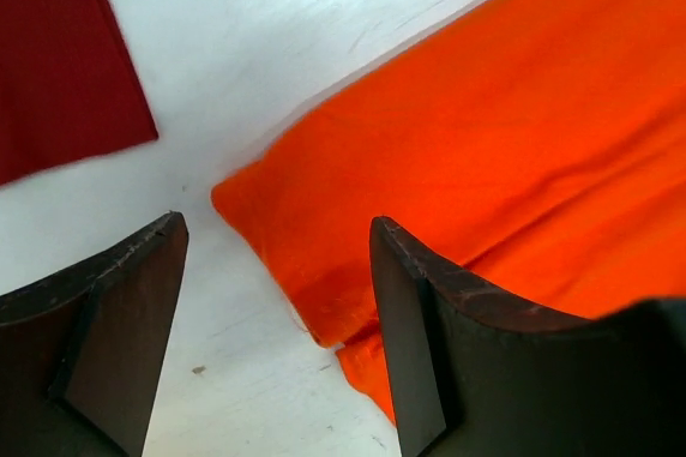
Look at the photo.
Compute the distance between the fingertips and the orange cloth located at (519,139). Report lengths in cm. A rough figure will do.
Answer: around 12 centimetres
